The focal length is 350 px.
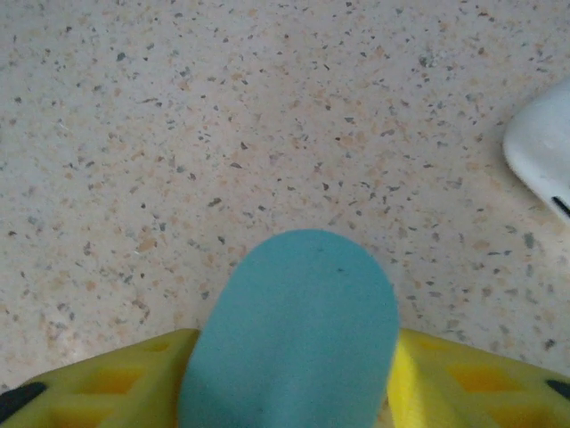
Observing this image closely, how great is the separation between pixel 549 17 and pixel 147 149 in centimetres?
15.9

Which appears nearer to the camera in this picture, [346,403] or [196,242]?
[346,403]

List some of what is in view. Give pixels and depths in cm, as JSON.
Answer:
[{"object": "blue case", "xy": [298, 294], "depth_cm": 7.8}]

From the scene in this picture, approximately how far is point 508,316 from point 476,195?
37 millimetres

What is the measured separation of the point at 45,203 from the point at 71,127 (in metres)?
0.029

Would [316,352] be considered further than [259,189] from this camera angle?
No

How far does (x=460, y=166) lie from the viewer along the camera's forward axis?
113 millimetres

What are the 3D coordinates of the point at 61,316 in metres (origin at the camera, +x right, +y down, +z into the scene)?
(-0.065, 0.029, 0.100)

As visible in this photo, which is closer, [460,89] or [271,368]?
[271,368]

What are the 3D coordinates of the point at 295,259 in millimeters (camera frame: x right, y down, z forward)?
(2, 10, 81)

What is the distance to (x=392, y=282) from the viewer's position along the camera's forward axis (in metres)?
0.101

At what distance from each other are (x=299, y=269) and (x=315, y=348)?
0.056ft

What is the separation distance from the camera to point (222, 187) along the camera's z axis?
0.369ft

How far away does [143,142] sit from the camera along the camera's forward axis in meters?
0.119

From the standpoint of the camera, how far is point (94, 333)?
0.321 feet

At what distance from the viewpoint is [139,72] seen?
129 mm

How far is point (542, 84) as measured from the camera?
4.84 inches

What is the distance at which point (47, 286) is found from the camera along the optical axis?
103mm
